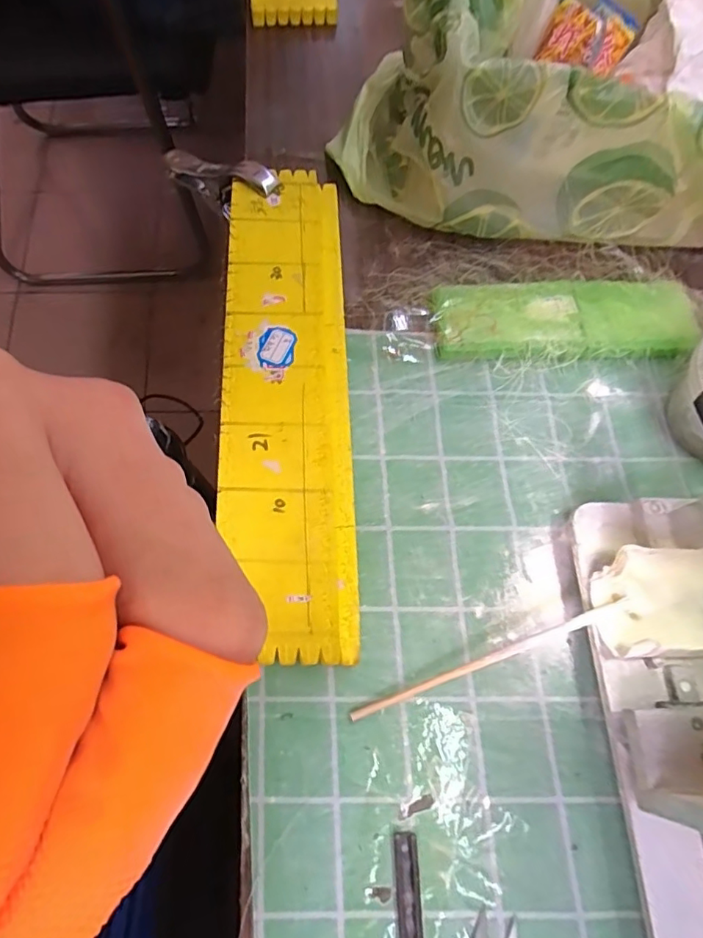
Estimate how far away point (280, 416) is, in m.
0.333
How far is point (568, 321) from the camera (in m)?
0.368
